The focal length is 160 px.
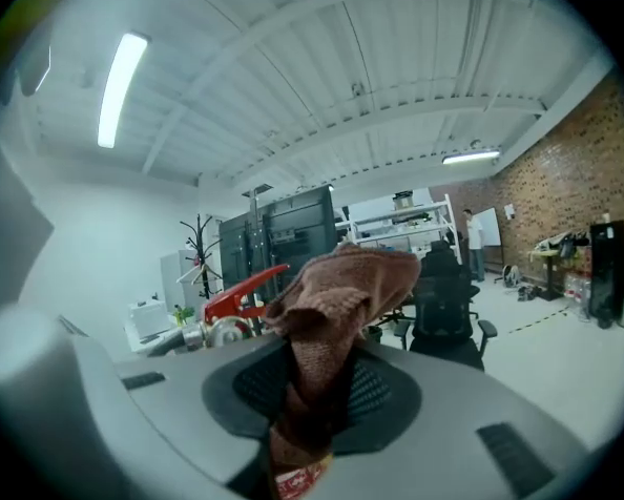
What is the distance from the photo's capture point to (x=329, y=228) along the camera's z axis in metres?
0.997

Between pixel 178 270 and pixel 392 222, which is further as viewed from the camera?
pixel 392 222

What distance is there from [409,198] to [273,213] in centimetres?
266.1

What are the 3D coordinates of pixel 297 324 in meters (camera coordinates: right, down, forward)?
(-0.008, 0.040, 0.081)

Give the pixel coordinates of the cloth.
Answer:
(341,283)

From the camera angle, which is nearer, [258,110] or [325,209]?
[325,209]

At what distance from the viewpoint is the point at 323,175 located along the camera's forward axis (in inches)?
123.50

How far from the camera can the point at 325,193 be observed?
101.4 centimetres

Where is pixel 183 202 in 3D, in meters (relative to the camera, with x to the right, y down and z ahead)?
(-2.054, -0.764, 2.085)

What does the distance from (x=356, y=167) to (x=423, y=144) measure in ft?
4.360

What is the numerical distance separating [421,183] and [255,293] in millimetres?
3622

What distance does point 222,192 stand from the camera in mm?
2581

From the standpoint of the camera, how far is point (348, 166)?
2842 mm

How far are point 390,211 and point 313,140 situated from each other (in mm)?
1922

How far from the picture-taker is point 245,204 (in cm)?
296.9

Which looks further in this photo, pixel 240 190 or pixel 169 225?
pixel 240 190

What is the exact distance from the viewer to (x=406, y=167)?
8.898 feet

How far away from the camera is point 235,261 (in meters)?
1.338
